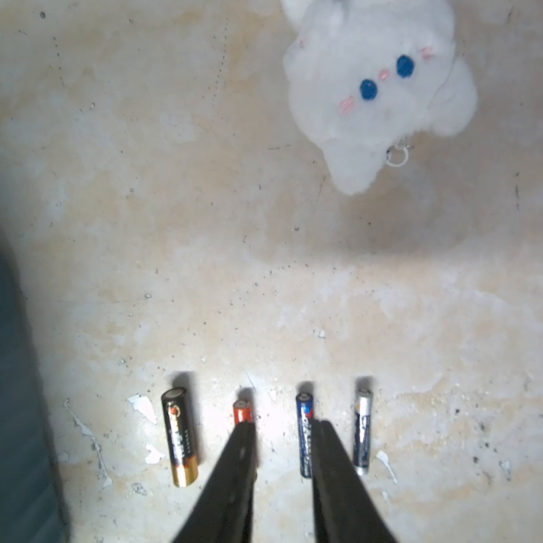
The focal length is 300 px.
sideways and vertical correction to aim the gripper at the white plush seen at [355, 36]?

Right by 2.8 centimetres and up by 10.9 centimetres

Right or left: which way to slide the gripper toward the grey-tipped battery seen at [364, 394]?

Right

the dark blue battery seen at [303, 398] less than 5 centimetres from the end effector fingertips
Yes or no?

No

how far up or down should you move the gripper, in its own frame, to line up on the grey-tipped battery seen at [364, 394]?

Down by 4.1 centimetres

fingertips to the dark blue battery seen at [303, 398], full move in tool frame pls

Right by 1.4 centimetres, down by 4.5 centimetres and forward by 5.6 centimetres

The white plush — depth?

About 11.6 centimetres

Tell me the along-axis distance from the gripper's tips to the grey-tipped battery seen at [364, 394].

About 5.5 centimetres

